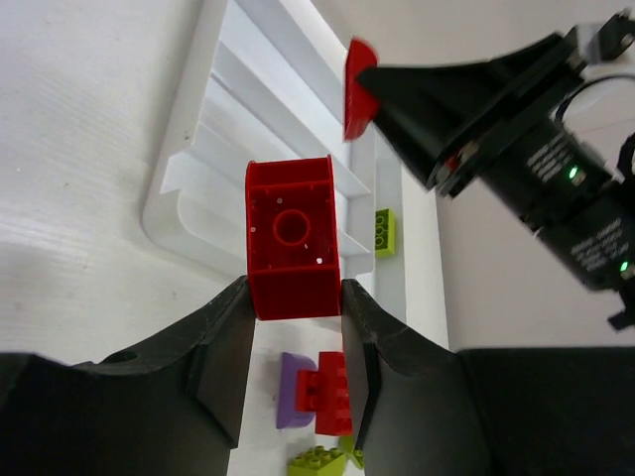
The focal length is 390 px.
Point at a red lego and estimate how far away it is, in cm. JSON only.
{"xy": [290, 193], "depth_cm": 13.7}
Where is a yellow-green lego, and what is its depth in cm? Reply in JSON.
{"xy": [318, 461], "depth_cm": 32.7}
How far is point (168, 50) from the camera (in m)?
0.291
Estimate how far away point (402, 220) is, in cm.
54.6
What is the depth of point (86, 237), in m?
0.218
